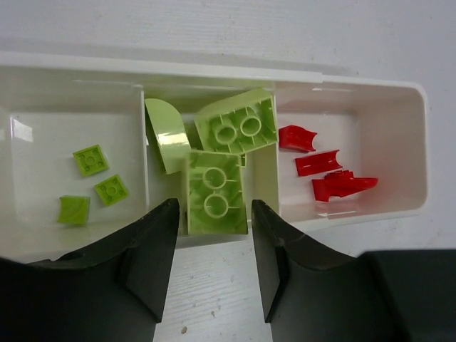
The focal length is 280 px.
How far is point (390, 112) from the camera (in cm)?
22.9
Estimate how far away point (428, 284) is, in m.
0.031
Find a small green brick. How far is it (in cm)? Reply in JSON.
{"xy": [73, 206], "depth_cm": 17.6}
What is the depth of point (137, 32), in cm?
19.9
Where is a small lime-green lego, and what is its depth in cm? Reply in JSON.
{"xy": [90, 160], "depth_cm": 17.5}
